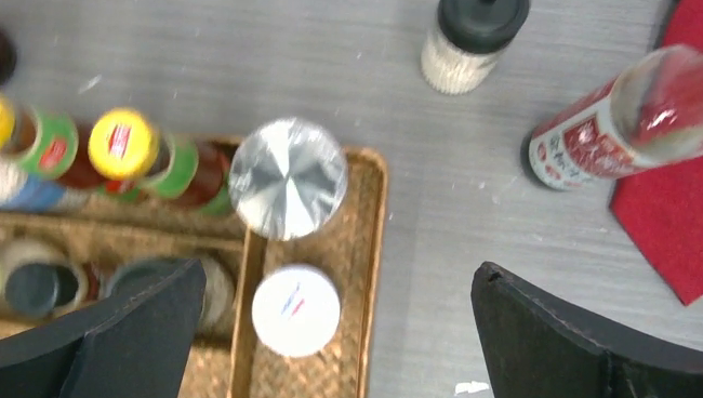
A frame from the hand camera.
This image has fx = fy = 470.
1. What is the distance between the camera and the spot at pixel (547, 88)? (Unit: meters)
0.436 m
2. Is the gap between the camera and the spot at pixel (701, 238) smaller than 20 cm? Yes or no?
no
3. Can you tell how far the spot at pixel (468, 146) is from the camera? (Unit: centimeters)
43.1 cm
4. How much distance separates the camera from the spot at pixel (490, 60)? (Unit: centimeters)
36.3 cm
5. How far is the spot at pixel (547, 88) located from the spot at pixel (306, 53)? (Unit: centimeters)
22.5 cm
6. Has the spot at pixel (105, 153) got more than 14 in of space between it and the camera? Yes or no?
no
